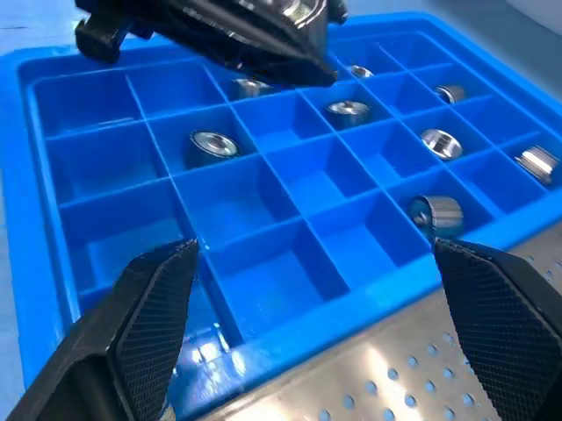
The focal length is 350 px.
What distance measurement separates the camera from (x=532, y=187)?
9.23 inches

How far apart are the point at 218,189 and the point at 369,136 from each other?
12.0 centimetres

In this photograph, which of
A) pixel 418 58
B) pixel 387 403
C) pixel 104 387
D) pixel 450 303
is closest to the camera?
pixel 104 387

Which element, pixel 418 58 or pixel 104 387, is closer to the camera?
pixel 104 387

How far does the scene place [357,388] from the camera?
18.2 cm

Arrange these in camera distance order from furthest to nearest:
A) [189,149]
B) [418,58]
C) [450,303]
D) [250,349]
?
[418,58] > [189,149] > [250,349] > [450,303]

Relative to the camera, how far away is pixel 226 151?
230 millimetres

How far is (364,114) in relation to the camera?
0.272 metres

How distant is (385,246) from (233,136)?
0.129 metres

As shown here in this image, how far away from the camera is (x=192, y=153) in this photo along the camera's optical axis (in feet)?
0.757

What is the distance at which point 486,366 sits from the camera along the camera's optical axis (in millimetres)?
79

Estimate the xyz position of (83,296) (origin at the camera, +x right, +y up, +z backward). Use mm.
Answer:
(-81, -37, -146)

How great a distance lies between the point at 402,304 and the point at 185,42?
0.138 metres

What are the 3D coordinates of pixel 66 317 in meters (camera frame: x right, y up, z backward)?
(-0.077, -0.040, -0.127)

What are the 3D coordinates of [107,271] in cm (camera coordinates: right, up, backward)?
(-9.4, -3.5, -19.3)

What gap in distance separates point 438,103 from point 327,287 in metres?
0.190

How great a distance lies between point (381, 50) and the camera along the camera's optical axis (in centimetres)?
32.9

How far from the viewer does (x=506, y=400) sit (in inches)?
2.83

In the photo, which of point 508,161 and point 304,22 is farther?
point 508,161

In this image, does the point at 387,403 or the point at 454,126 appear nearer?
the point at 387,403

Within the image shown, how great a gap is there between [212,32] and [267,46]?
0.76 inches

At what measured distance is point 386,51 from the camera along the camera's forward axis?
0.336 m

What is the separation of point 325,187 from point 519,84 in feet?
0.589
